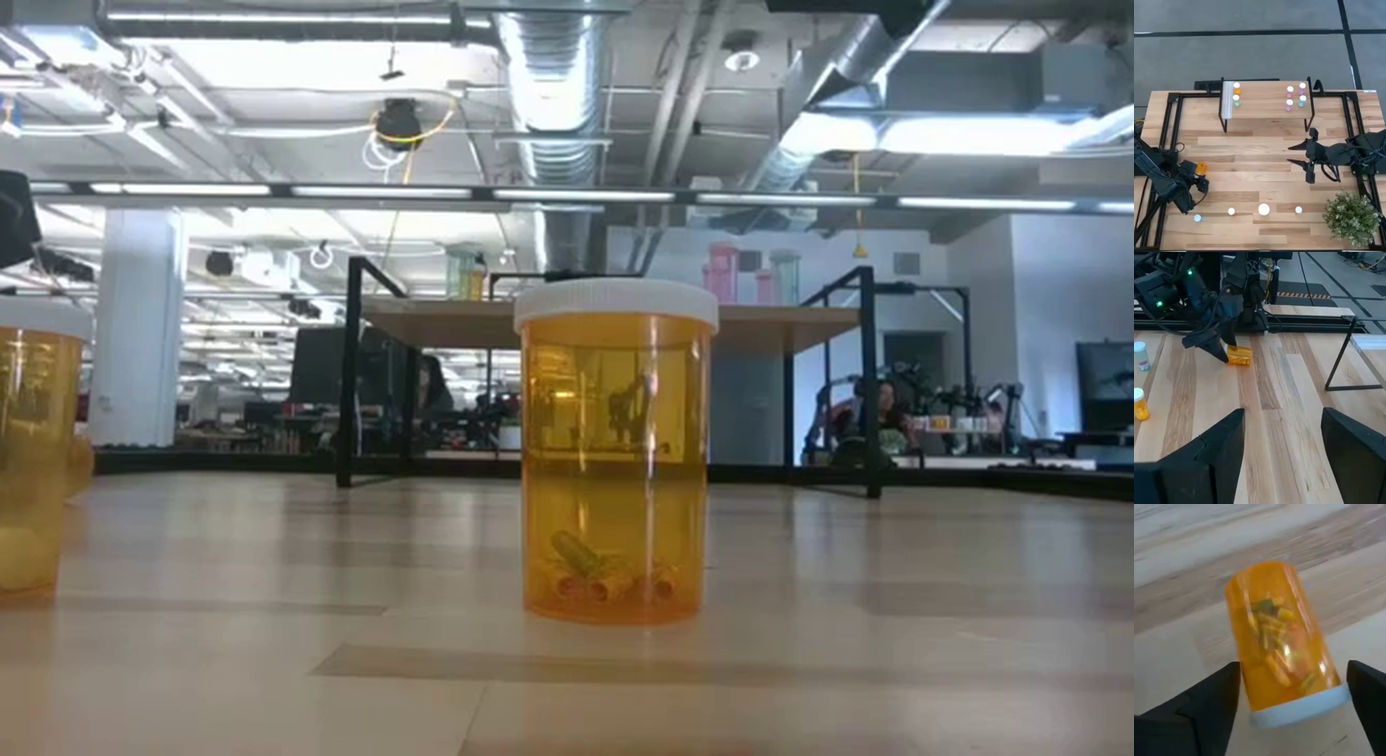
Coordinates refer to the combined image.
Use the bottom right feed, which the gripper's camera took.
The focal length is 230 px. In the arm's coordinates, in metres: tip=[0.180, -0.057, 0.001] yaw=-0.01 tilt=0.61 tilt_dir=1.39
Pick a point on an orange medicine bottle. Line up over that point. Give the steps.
Orange medicine bottle: pixel (1281, 644)
Spot straight below the gripper: (1293, 671)
Error right in the image ~ -0.009 m
Error up in the image ~ 0.010 m
Image right, in the arm's axes = (cos(yaw), sin(yaw)) = (cos(-0.01), sin(-0.01)) = (1.000, -0.010)
Image up, in the arm's axes = (-sin(yaw), cos(yaw)) = (0.010, 1.000)
Move = error right * image right + error up * image up = -0.009 * (1.000, -0.010) + 0.010 * (0.010, 1.000) = (-0.009, 0.010) m
Target = tip + move = (0.180, -0.057) + (-0.009, 0.010) = (0.171, -0.047) m
Distance to move = sqrt((-0.009)**2 + 0.010**2) = 0.013 m
Lined up before moving (within 0.02 m)? 0.013 < 0.02, so yes
